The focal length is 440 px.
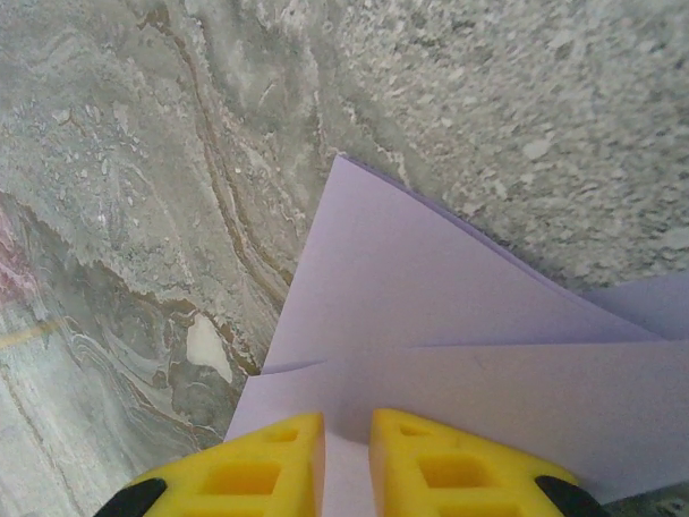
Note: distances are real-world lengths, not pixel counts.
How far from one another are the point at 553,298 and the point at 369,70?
51mm

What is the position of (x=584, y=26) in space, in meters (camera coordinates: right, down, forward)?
(0.033, -0.032, 0.060)

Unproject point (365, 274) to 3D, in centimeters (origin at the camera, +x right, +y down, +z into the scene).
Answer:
(0.4, 0.3, 8.8)

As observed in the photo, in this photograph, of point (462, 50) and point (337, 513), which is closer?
point (462, 50)

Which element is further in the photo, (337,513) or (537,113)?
(337,513)

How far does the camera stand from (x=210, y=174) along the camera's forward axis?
0.12 meters

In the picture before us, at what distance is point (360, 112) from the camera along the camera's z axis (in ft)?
0.28

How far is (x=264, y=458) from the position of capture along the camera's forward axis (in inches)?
2.76

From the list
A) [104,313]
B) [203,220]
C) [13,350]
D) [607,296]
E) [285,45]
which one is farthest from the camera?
[13,350]

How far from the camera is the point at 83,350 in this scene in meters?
0.18

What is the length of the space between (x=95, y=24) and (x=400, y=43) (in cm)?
11.1

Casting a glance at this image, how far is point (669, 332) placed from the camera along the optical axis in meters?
0.06

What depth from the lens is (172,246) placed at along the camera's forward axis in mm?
131

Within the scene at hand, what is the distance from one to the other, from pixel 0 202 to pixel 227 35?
0.605 feet

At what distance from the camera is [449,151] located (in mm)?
75

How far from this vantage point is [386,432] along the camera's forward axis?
0.08m
